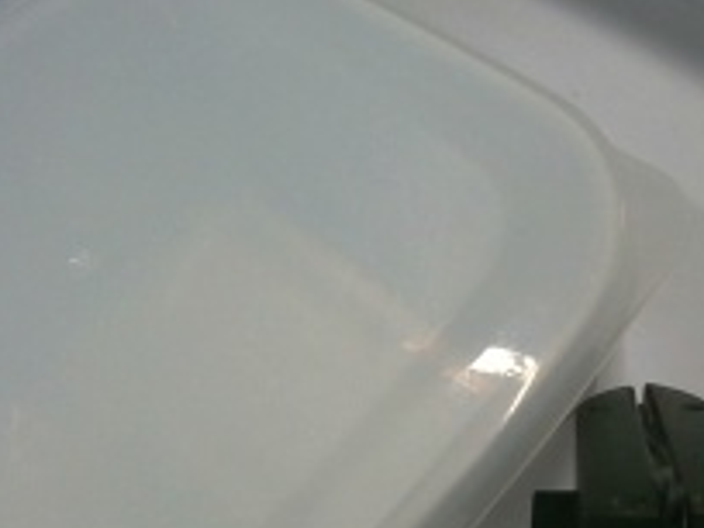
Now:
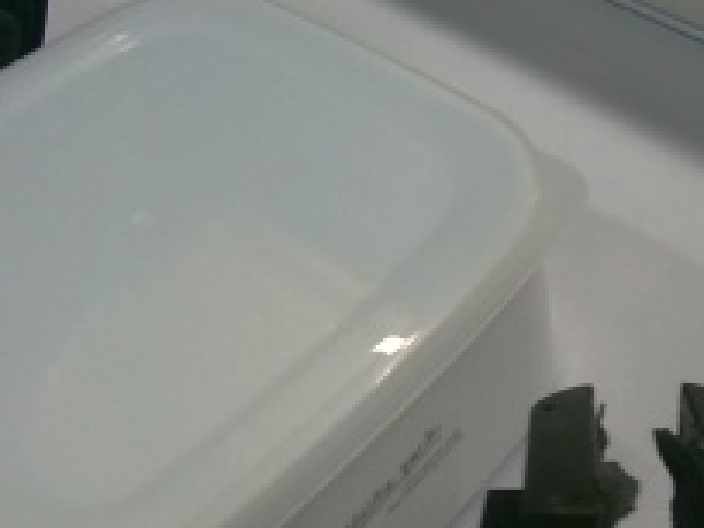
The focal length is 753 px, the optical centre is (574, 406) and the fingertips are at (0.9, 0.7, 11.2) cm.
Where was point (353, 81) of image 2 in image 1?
[378, 44]
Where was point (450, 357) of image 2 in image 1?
[539, 443]
